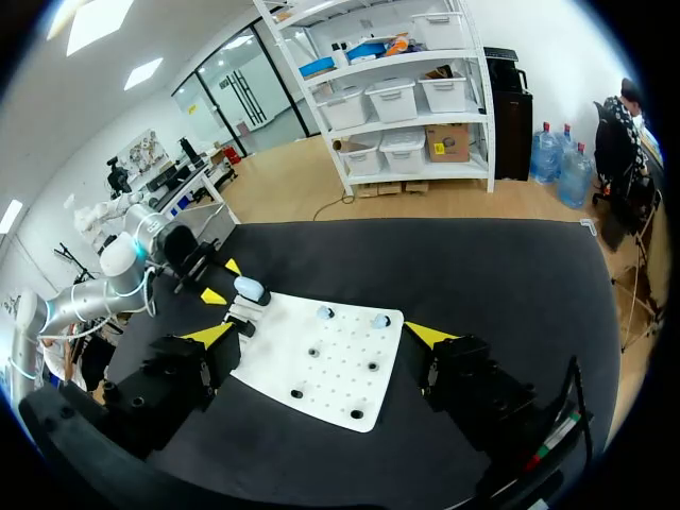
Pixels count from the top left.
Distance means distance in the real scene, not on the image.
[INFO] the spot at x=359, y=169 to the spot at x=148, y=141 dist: 4.32 m
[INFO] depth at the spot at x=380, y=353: 0.24 m
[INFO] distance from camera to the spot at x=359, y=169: 1.65 m
